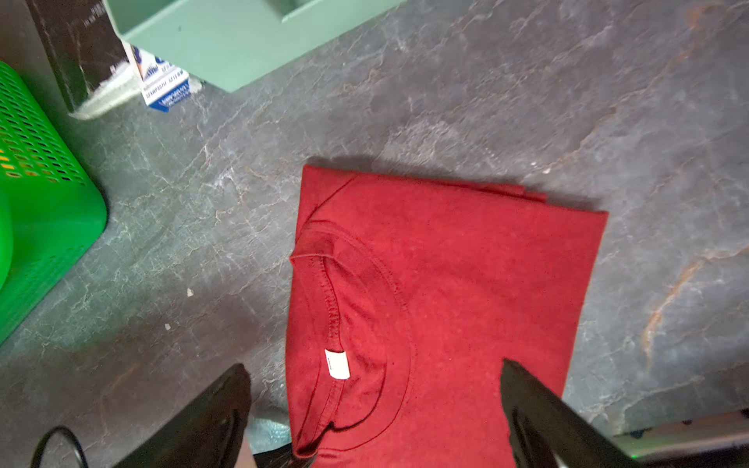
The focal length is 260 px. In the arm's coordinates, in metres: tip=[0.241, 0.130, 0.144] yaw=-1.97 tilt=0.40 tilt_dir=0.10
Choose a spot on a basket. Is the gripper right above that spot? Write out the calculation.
Basket: pixel (66, 207)
Going straight down, the gripper lands at: (402, 275)
Offset right in the picture ~ -0.299 m
Offset up in the picture ~ 0.052 m
Picture right, in the arm's axes = (cos(yaw), sin(yaw)) = (cos(-1.97), sin(-1.97)) = (-0.389, -0.921)
Picture up, in the arm's axes = (-sin(yaw), cos(yaw)) = (0.921, -0.389)
Move = offset right * picture right + offset up * picture up = -0.299 * (-0.389, -0.921) + 0.052 * (0.921, -0.389) = (0.164, 0.255) m
Target = tip + move = (0.241, 0.130) + (0.164, 0.255) = (0.405, 0.385) m
Length of the move = sqrt(0.164**2 + 0.255**2) = 0.303 m
Lined up (within 0.02 m)? 0.303 >= 0.02, so no
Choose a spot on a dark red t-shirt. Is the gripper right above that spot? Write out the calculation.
Dark red t-shirt: pixel (443, 273)
Going straight down, the gripper lands at: (402, 275)
Offset right in the picture ~ 0.033 m
Offset up in the picture ~ 0.003 m
Picture right, in the arm's axes = (cos(yaw), sin(yaw)) = (cos(-1.97), sin(-1.97)) = (-0.389, -0.921)
Picture up, in the arm's axes = (-sin(yaw), cos(yaw)) = (0.921, -0.389)
Move = offset right * picture right + offset up * picture up = 0.033 * (-0.389, -0.921) + 0.003 * (0.921, -0.389) = (-0.010, -0.032) m
Target = tip + move = (0.241, 0.130) + (-0.010, -0.032) = (0.231, 0.098) m
Length of the move = sqrt((-0.010)**2 + (-0.032)**2) = 0.034 m
Lined up (within 0.02 m)? 0.034 >= 0.02, so no
